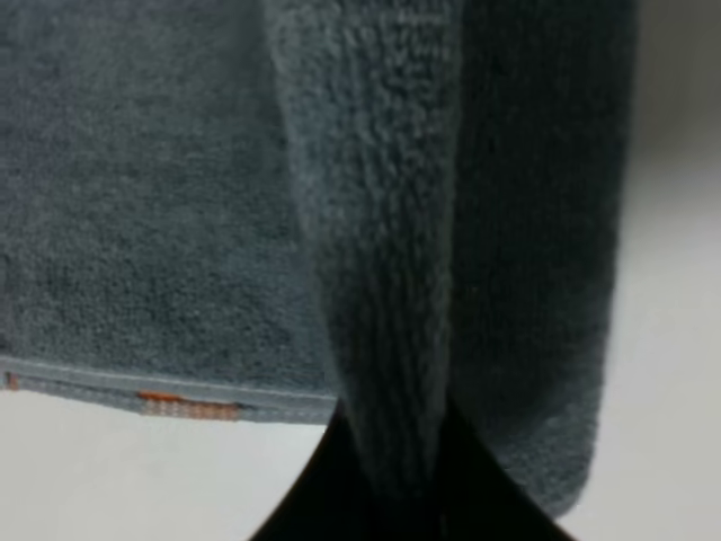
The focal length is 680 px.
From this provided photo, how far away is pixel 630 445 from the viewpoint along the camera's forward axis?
186mm

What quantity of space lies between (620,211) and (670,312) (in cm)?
3.0

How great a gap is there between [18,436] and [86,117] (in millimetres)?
107

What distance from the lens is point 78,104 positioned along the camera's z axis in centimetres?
18.3

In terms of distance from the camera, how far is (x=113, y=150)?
0.604 ft

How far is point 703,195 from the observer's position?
0.171m

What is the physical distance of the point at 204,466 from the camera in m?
0.207

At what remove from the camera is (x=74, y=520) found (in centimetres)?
22.3

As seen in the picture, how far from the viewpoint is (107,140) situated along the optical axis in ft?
0.603

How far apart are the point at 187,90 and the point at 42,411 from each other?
0.113 metres

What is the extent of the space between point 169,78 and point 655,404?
0.498 feet

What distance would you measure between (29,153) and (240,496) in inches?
4.52

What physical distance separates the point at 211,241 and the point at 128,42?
0.054 m

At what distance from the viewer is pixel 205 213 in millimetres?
183

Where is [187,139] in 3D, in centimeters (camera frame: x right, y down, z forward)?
(-4.4, -3.3, 17.9)

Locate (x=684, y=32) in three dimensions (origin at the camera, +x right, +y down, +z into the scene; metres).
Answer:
(0.077, -0.055, 0.164)

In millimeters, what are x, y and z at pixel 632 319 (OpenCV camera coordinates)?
(71, 14, 179)

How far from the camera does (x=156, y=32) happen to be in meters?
0.173
